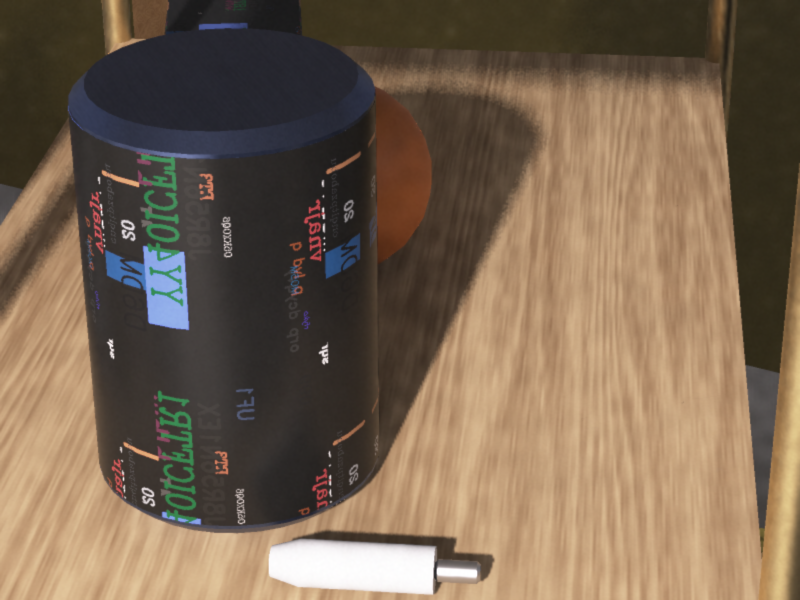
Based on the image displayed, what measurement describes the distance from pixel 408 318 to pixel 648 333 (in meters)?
0.07

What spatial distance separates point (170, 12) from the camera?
3.074 ft

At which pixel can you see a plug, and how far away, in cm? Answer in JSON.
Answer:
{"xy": [367, 566], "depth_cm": 48.9}

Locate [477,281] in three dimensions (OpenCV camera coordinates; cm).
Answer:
(2.4, -0.6, 63.7)

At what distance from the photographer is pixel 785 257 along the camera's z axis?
107.81 inches

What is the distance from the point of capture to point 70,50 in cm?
342.0

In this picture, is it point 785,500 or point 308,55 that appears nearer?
point 785,500

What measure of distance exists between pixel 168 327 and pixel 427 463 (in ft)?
0.30

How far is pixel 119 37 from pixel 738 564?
1.334 feet

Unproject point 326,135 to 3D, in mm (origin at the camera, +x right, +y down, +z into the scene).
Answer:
(-17, -38, 473)

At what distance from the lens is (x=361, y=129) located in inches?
19.10

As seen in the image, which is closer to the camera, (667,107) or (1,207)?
(667,107)

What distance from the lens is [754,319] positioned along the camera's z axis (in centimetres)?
258.7

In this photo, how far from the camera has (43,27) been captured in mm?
3516

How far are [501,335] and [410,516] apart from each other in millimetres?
98

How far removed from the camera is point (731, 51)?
0.80m

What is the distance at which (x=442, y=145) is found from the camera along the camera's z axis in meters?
0.73

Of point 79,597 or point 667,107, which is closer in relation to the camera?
point 79,597
